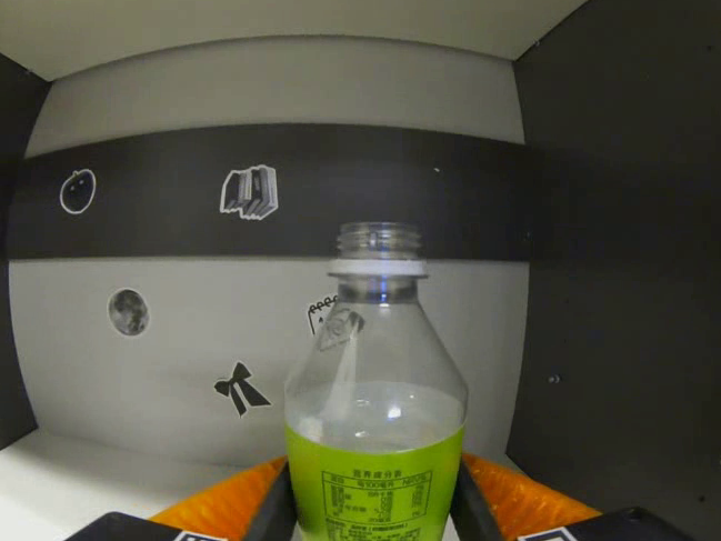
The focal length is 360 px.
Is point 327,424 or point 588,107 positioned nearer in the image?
point 327,424

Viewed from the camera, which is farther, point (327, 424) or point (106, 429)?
point (106, 429)

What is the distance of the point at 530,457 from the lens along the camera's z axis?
0.738ft

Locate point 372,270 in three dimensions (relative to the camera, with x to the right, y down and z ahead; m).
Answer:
(0.004, 0.000, 0.102)

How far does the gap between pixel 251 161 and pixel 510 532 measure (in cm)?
27.9

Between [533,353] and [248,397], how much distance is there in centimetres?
22.9

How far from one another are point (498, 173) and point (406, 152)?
0.080 metres

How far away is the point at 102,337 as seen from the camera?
23.1 cm

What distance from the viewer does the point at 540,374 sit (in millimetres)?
235

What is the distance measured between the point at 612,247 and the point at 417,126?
18.2 cm

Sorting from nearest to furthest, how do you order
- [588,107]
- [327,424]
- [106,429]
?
[327,424] → [588,107] → [106,429]

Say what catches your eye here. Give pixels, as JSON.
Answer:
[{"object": "clear uncapped bottle", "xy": [374, 440]}]

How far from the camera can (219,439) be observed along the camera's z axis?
244 mm

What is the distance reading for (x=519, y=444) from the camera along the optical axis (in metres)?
0.249

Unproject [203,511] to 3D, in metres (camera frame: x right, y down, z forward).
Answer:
(-0.051, 0.086, 0.080)

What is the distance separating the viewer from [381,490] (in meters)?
0.084

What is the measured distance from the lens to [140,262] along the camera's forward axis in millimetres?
235

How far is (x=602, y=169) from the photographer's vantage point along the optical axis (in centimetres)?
17.2
